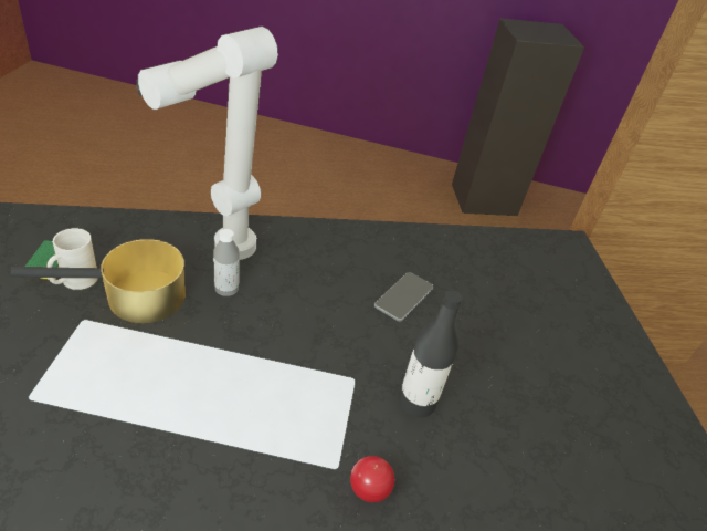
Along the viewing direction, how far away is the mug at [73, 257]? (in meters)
1.25
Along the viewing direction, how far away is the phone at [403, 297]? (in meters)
1.43
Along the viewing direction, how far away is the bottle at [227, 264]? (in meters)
1.30
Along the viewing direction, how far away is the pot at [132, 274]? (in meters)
1.37
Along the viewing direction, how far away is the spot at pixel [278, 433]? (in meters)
1.12
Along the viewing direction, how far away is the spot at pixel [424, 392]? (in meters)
1.13
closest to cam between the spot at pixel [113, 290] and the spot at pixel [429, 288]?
spot at pixel [113, 290]
